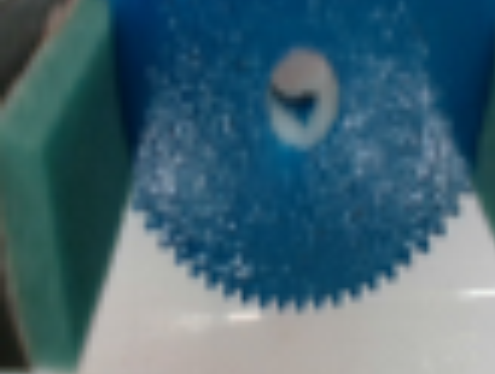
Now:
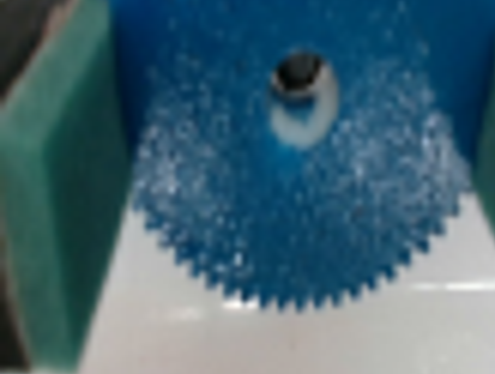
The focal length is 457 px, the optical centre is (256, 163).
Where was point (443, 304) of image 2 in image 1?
[450, 310]
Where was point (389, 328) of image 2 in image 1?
[396, 336]
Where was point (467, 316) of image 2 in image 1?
[474, 321]
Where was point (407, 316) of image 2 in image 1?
[414, 323]
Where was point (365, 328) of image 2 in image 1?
[372, 337]
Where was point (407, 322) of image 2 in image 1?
[414, 329]
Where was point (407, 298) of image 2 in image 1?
[414, 305]
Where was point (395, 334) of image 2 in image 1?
[402, 342]
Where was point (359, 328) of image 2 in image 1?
[366, 337]
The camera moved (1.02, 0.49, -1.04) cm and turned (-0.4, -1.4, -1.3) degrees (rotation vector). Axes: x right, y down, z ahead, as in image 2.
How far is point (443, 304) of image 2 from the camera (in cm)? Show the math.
In image 1: (450, 310)
Lens distortion: too large to triangulate
Depth ≈ 38.1 cm
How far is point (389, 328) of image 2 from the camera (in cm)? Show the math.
In image 1: (396, 336)
Lens distortion: too large to triangulate
Depth ≈ 38.6 cm
